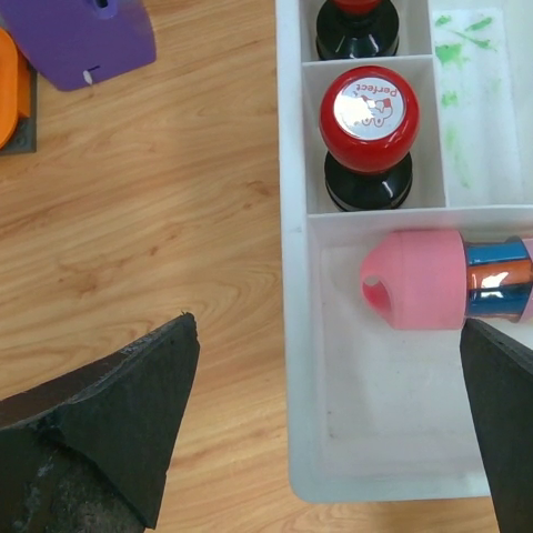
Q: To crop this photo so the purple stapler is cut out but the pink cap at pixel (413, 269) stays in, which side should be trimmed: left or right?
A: left
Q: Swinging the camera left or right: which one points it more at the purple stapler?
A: left
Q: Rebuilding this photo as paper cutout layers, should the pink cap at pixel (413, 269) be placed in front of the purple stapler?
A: yes
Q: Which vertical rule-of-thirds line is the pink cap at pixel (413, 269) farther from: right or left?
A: left
